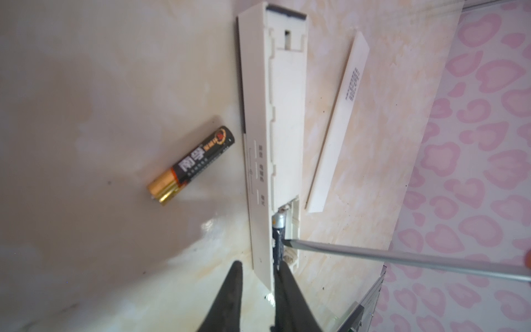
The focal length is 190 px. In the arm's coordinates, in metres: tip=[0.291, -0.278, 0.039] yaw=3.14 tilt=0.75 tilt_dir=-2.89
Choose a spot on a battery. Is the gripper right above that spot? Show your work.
Battery: pixel (172, 181)
Where the gripper would land: (224, 242)
Gap right in the image ≈ -0.028 m
Gap up in the image ≈ 0.047 m
Image right, in the arm's axes = (cos(yaw), sin(yaw)) = (cos(3.14), sin(3.14)) = (-1.000, 0.002)
Image up, in the arm's axes = (-sin(yaw), cos(yaw)) = (-0.002, -1.000)
Move = gap right × image right + gap up × image up = -0.028 × (-1.000, 0.002) + 0.047 × (-0.002, -1.000) = (0.028, -0.047) m
Target = tip + move = (0.291, -0.278) + (0.028, -0.047) = (0.319, -0.325) m
Length of the move = √(0.028² + (-0.047)²) = 0.055 m
Lined up (within 0.02 m)? 0.055 ≥ 0.02, so no
